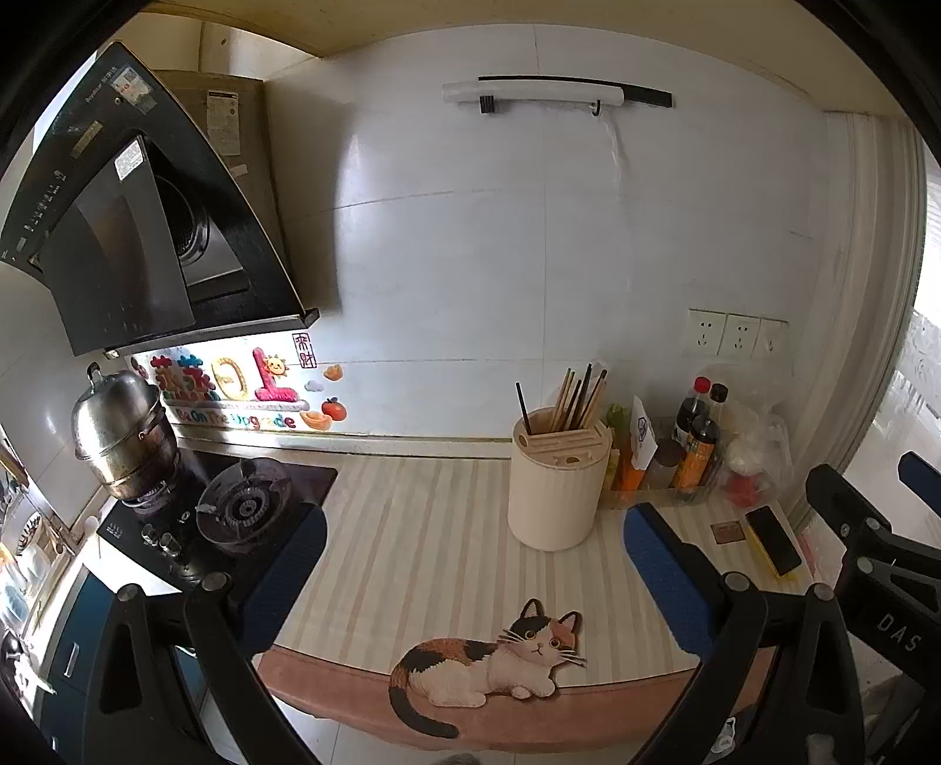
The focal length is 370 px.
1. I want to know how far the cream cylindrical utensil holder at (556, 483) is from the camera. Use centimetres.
44.7 centimetres.
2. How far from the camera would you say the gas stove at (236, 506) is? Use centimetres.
59.6 centimetres.
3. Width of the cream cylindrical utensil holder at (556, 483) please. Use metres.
0.128 metres.
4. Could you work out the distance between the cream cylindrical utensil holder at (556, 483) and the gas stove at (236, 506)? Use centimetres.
60.9 centimetres.
